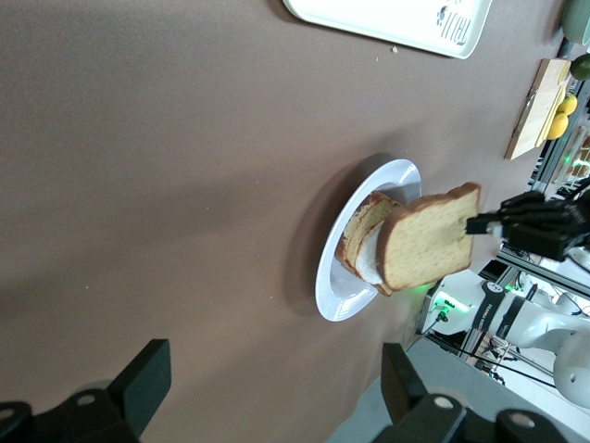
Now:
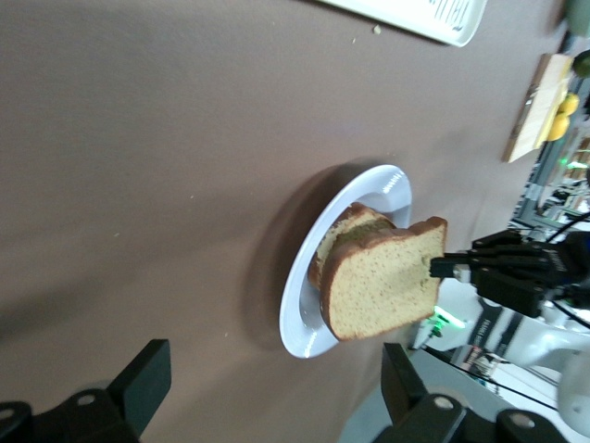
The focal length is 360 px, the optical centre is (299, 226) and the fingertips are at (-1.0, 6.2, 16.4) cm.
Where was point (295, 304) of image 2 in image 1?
[327, 275]
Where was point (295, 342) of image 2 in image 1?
[326, 307]
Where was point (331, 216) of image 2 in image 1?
[357, 200]
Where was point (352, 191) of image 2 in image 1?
[374, 180]
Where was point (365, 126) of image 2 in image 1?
[383, 127]
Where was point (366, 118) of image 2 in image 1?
[384, 121]
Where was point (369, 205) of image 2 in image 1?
[385, 193]
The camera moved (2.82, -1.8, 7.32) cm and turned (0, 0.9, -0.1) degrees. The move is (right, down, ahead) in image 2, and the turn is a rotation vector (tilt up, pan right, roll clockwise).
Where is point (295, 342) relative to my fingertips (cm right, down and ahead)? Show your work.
In image 1: (326, 307)
Lens distortion: small
With the camera's turn undone = (326, 307) rotated by (0, -0.9, 0.1) degrees = (320, 307)
Disparity in y = 307 − 342 = -35 px
Pixels from centre = 307 − 226 = 81 px
Depth = (focal length × move down − pixels from centre × move ahead) / disparity = (360 × (-1.8) − 81 × 7.32) / (-35) = (-648 − 592.92) / (-35) = -1240.92 / (-35) = 35.5 cm
Right of the camera = (x − centre x) × depth / focal length = (295 − 299) × 35.5 / 360 = -0.4 cm
Down from the camera = (y − centre y) × depth / focal length = (342 − 226) × 35.5 / 360 = 11.4 cm
Offset = (right, down, depth) − fingertips = (-0.4, 11.4, 35.5) − (-1.0, 6.2, 16.4) = (0.6, 5.2, 19.1) cm
If I closed now, would that point be between the fingertips? no
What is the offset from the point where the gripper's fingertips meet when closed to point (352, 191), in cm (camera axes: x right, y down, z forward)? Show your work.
In image 1: (374, 180)
Lens distortion: small
With the camera's turn undone = (374, 180) rotated by (0, -0.9, 0.1) degrees = (368, 180)
Disparity in x = 368 − 352 = 16 px
Pixels from centre = 368 − 299 = 69 px
Depth = (focal length × move right − pixels from centre × move ahead) / disparity = (360 × 2.82 − 69 × 7.32) / 16 = (1015.2 − 505.08) / 16 = 510.12 / 16 = 31.9 cm
Right of the camera = (x − centre x) × depth / focal length = (352 − 299) × 31.9 / 360 = 4.7 cm
Down from the camera = (y − centre y) × depth / focal length = (191 − 226) × 31.9 / 360 = -3.1 cm
Offset = (right, down, depth) − fingertips = (4.7, -3.1, 31.9) − (-1.0, 6.2, 16.4) = (5.7, -9.3, 15.5) cm
If I closed now, would that point be between the fingertips? no
